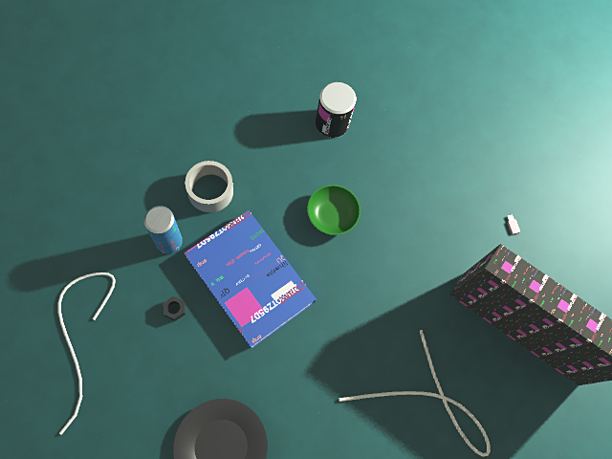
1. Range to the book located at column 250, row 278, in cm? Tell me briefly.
It's about 116.5 cm away.
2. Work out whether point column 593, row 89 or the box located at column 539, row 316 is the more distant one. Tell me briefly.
Point column 593, row 89 lies farther out.
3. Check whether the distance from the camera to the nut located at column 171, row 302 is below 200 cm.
yes
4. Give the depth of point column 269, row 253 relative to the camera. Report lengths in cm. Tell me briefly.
That's 118.4 cm.
